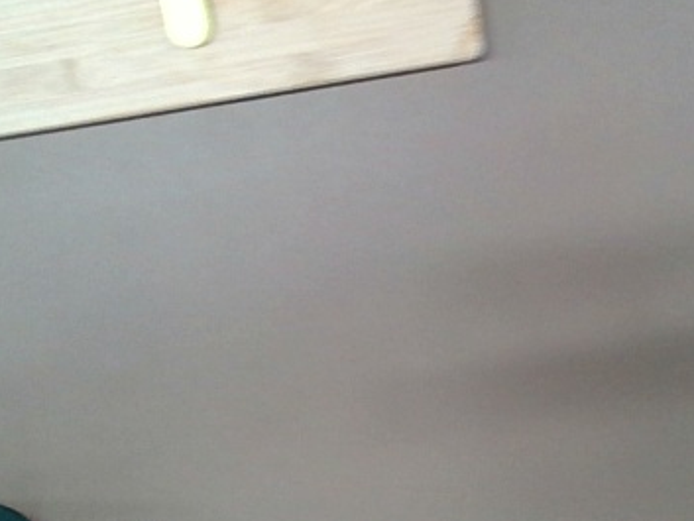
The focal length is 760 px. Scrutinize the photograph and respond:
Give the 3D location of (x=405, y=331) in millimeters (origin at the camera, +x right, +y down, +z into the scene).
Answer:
(37, 44, 467)

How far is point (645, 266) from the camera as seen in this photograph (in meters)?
0.441

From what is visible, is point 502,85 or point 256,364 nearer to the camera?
point 502,85

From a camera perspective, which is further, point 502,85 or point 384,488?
point 384,488

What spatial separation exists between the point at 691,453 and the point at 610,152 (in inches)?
7.75

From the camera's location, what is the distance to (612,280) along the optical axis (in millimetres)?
445

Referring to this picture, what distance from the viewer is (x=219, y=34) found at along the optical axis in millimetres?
448

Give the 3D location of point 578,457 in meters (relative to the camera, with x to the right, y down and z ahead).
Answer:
(0.147, 0.124, 0.465)

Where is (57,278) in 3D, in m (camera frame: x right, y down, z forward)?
(-0.176, 0.011, 0.492)

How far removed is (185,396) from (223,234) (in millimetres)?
106

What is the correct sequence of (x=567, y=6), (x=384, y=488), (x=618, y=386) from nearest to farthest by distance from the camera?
(x=567, y=6) < (x=618, y=386) < (x=384, y=488)

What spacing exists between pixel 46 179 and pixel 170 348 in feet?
0.413

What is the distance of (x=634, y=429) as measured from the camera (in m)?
0.458

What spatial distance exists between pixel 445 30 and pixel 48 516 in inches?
15.70

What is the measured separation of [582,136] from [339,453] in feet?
0.811

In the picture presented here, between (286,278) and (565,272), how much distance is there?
169mm

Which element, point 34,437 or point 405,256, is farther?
point 34,437

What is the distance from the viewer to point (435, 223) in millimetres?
454

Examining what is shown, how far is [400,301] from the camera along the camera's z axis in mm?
465

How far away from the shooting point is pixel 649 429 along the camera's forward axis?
456 millimetres

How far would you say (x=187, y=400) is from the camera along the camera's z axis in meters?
0.493

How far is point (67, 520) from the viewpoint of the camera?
1.698 ft

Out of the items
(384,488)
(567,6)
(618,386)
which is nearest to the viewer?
(567,6)
